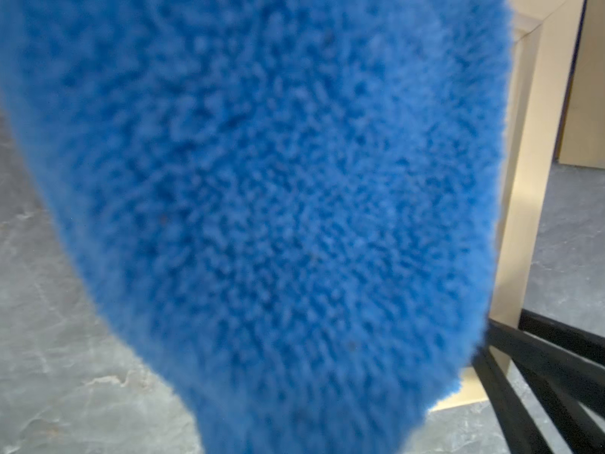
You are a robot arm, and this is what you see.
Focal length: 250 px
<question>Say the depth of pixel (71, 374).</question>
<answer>Roughly 0.100 m.</answer>
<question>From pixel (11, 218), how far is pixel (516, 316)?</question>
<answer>Roughly 0.223 m.</answer>
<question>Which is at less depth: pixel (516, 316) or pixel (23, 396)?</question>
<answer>Pixel (23, 396).</answer>
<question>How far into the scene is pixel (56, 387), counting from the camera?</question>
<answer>Roughly 0.099 m.</answer>
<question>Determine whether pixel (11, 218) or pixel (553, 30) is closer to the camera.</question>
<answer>Pixel (11, 218).</answer>
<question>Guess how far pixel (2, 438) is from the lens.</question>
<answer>Roughly 0.096 m.</answer>
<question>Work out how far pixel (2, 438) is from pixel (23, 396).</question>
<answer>Roughly 0.018 m.</answer>
